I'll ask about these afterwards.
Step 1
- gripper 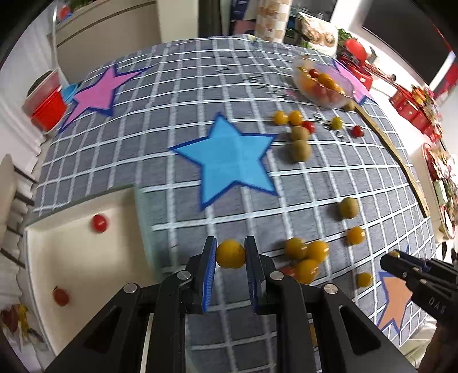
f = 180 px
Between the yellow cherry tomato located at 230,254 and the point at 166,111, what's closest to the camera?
The yellow cherry tomato located at 230,254.
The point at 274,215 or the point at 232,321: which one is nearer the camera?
The point at 232,321.
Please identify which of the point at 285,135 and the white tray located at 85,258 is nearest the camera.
The white tray located at 85,258.
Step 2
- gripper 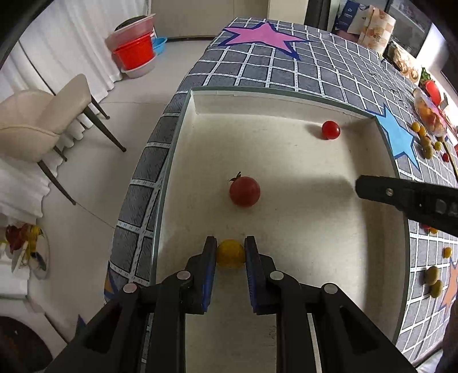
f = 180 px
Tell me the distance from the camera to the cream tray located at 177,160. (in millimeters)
Approx. 134 mm.
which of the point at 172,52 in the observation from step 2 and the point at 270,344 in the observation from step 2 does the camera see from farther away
The point at 172,52 in the observation from step 2.
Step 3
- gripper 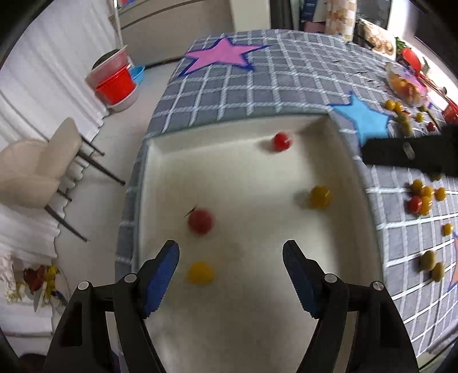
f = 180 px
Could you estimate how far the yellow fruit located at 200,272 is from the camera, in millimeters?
Approx. 133 mm.
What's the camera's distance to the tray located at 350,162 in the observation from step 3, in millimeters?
Approx. 141 mm.
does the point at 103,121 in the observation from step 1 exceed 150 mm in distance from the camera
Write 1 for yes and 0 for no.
1
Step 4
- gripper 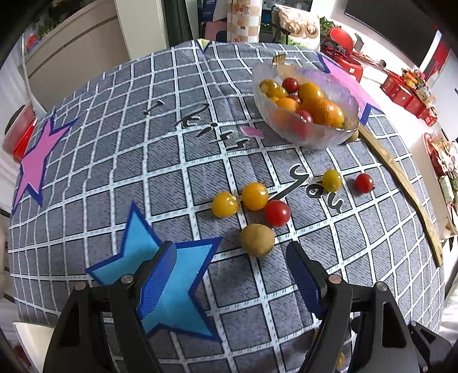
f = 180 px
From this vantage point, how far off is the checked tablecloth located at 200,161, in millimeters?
Approx. 161 mm.
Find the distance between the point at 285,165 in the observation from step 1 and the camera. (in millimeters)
Approx. 202 mm.
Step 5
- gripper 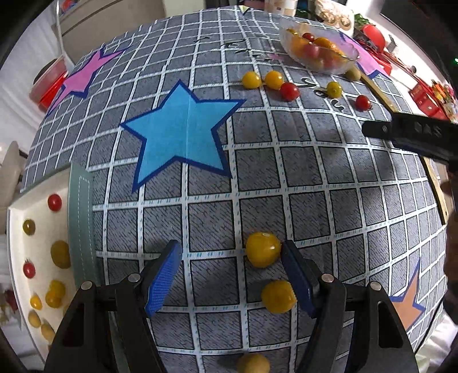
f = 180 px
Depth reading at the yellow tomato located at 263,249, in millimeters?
Approx. 111 mm.
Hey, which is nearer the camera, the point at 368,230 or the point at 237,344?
The point at 237,344.
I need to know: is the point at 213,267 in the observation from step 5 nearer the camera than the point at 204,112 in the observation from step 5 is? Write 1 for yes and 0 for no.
1
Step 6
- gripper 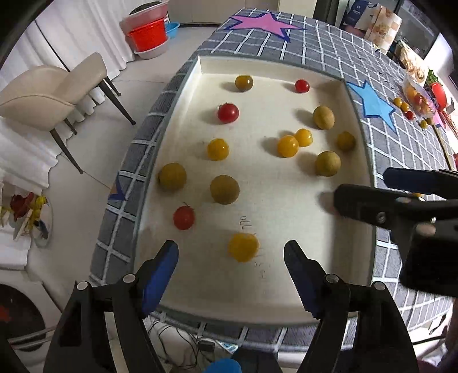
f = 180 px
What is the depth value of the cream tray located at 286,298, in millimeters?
Approx. 137 mm.
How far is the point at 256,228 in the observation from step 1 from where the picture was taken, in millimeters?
Approx. 173 mm.
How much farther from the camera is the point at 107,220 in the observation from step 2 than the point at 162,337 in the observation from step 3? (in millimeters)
578 mm.
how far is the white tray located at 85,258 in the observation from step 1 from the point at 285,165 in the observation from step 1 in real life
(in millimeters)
Approx. 261 mm.
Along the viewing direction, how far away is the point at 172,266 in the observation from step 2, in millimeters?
Approx. 124 mm.
